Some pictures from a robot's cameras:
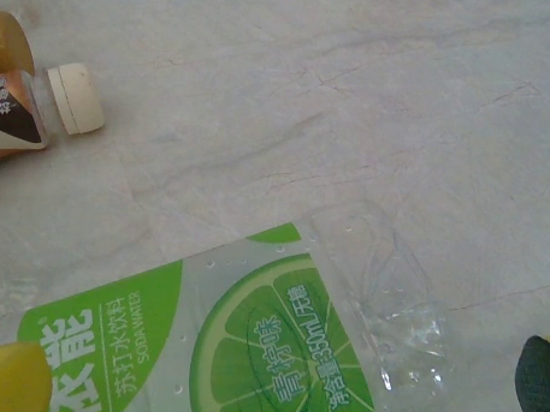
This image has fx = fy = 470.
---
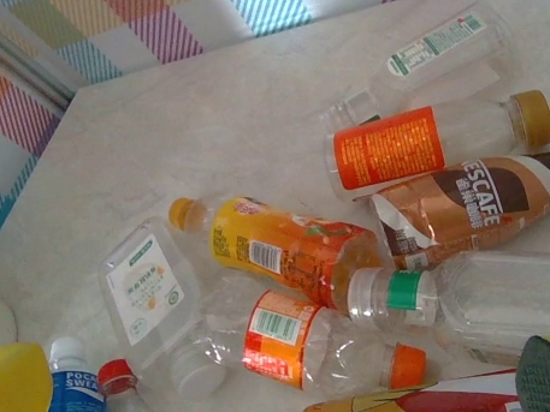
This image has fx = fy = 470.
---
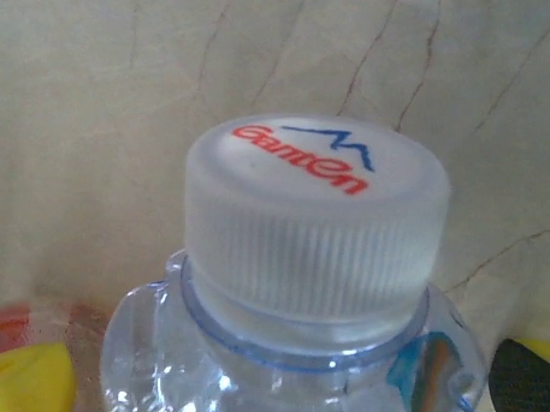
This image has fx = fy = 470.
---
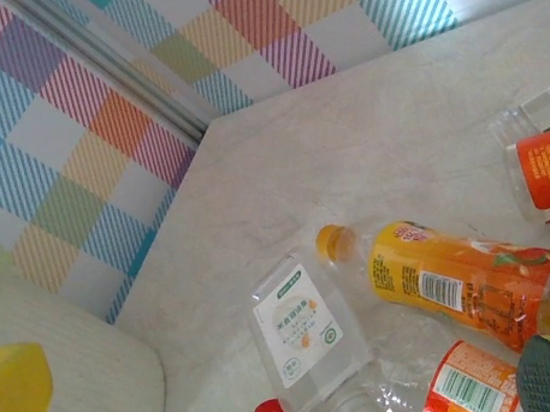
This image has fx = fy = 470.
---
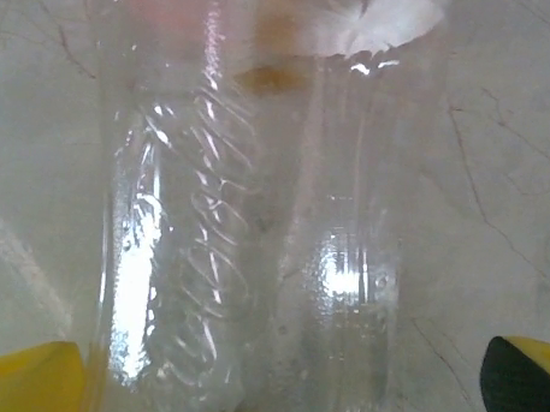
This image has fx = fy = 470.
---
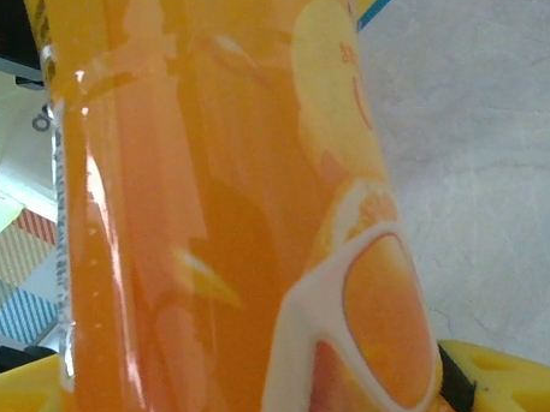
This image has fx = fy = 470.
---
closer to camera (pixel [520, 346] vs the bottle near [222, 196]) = the bottle near [222, 196]
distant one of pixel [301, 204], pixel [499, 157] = pixel [499, 157]
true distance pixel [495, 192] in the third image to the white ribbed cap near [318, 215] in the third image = 3 centimetres
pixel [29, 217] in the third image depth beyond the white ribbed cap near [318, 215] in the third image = 7 centimetres
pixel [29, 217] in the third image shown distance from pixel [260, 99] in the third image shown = 8 centimetres
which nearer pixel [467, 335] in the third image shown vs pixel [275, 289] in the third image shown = pixel [275, 289] in the third image shown
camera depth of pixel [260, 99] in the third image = 8 centimetres
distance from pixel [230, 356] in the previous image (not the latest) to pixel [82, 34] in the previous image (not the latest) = 8 centimetres
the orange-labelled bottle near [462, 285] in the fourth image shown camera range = 28 centimetres
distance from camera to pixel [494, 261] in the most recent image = 30 centimetres
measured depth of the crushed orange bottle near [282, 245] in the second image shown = 34 centimetres
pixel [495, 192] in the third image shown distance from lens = 8 centimetres
